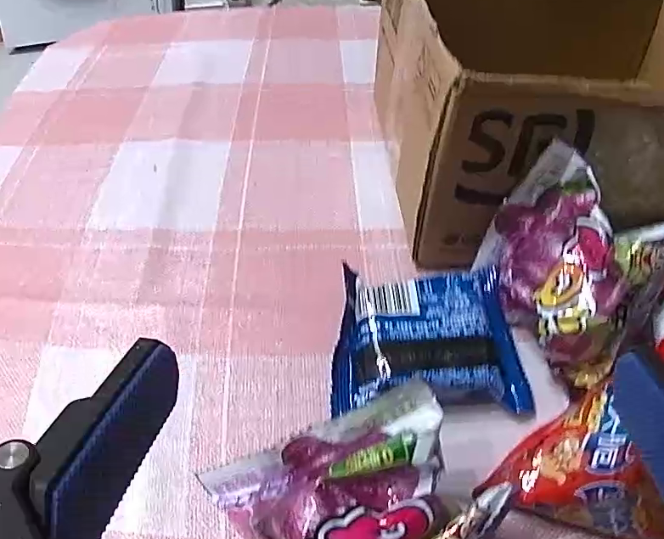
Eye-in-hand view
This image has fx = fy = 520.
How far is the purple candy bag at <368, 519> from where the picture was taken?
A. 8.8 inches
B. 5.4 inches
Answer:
B
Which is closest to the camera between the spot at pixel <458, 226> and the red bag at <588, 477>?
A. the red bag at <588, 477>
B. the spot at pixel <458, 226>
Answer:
A
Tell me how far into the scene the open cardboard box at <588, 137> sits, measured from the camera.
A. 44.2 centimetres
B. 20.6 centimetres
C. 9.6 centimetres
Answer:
B
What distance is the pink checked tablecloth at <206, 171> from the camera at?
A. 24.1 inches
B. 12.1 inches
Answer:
B
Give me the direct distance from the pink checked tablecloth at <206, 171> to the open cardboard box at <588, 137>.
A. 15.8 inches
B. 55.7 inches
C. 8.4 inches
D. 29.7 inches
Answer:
C
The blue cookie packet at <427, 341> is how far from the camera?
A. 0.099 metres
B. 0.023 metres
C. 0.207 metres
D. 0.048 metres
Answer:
C
